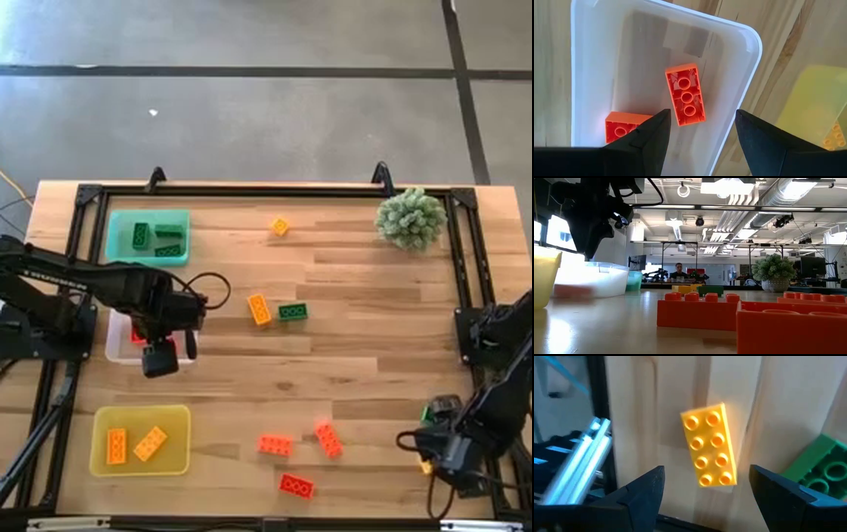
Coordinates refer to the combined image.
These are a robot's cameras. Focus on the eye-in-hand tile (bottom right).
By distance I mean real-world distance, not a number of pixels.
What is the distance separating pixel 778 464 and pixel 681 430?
0.088m

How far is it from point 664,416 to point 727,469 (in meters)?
0.072

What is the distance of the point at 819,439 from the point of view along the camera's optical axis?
113 millimetres

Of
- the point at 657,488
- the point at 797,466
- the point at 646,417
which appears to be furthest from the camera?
the point at 646,417

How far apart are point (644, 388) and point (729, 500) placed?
133mm

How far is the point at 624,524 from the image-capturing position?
0.186 ft

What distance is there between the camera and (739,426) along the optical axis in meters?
0.129

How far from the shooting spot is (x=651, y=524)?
83 millimetres

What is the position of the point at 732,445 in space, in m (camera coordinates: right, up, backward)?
(0.034, 0.000, -0.136)

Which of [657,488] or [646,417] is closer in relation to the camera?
[657,488]

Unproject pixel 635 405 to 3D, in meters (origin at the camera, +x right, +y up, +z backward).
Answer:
(-0.055, 0.037, -0.149)

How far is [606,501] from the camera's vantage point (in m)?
0.061

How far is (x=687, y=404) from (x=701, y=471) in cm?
5.7

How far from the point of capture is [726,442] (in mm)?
121

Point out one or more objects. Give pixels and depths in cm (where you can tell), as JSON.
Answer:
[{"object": "green brick", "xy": [820, 471], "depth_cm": 10.7}, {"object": "black frame rail", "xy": [599, 390]}, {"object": "yellow brick", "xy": [710, 446]}]

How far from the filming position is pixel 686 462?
155 millimetres

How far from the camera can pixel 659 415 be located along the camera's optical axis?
0.144 metres

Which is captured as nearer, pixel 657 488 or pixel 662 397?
pixel 657 488
